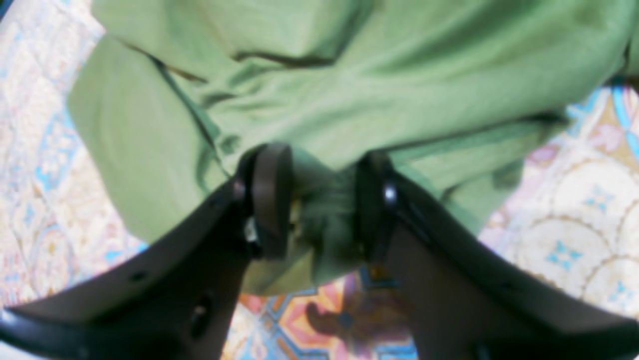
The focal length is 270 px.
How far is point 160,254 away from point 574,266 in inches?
6.14

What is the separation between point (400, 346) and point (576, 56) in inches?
5.59

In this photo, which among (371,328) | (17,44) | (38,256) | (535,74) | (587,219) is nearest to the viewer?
(535,74)

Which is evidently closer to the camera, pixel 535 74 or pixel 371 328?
pixel 535 74

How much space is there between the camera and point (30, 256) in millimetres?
293

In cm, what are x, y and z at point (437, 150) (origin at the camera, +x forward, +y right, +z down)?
(10.7, 4.6, -1.2)

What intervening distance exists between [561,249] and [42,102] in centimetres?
52.0

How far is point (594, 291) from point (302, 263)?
0.406 feet

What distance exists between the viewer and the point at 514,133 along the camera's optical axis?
4.11 inches

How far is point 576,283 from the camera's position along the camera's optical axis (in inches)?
4.50

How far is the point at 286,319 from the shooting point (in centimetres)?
16.4

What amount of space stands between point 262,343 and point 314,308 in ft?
0.140

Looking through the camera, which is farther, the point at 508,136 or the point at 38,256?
the point at 38,256

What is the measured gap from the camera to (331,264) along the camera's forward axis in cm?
12.9

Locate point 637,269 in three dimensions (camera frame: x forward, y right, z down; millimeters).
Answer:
(107, 128, 36)

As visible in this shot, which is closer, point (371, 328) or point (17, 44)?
point (371, 328)

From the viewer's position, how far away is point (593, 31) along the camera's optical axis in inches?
3.66

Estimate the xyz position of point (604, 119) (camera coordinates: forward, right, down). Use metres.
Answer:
(0.119, 0.126, -0.027)

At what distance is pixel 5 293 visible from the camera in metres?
0.304

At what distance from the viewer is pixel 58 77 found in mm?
331

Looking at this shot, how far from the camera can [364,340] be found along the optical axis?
0.145 metres

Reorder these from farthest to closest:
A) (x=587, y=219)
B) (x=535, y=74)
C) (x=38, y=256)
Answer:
(x=38, y=256)
(x=587, y=219)
(x=535, y=74)

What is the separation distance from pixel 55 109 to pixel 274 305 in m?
0.363
